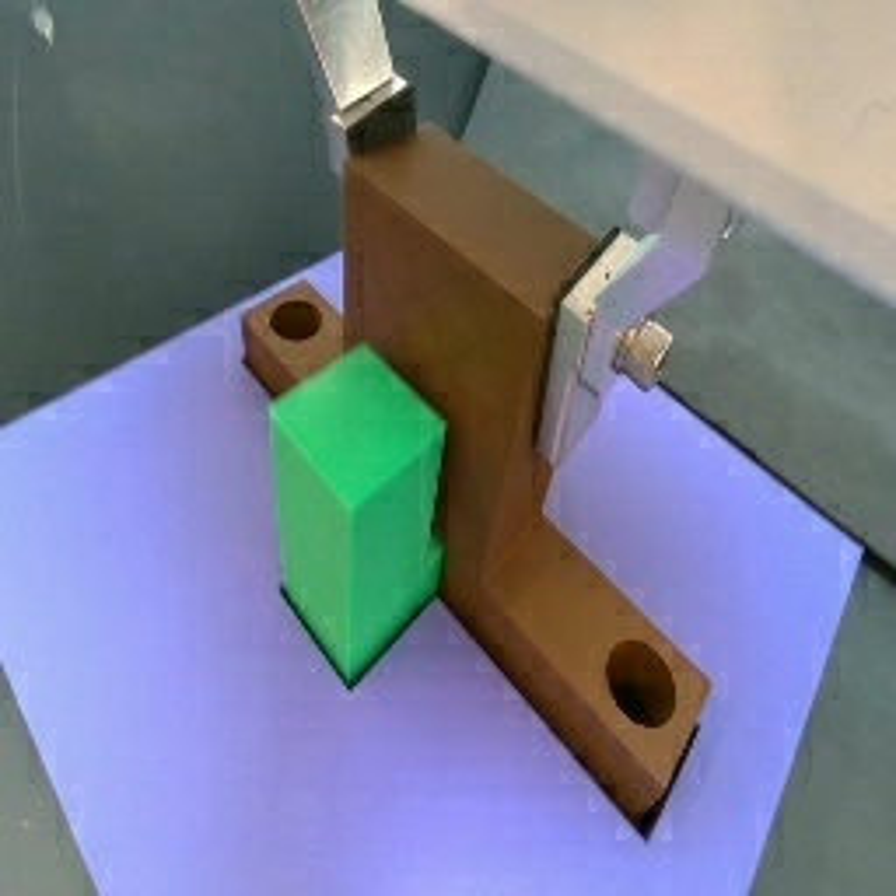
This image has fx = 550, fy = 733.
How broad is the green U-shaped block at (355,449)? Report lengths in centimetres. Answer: about 4.0 cm
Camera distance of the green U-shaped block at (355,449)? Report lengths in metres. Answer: about 0.121 m
